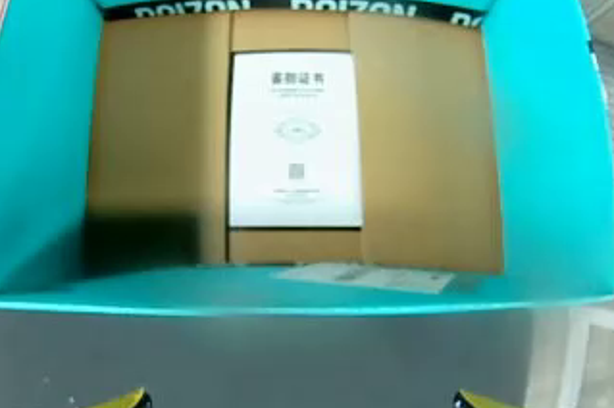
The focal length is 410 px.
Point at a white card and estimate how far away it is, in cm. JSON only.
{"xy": [295, 139], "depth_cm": 34.5}
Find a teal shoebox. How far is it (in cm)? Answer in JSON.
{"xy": [18, 129], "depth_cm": 22.6}
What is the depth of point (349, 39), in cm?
34.1
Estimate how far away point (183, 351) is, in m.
0.347
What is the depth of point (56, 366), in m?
0.345
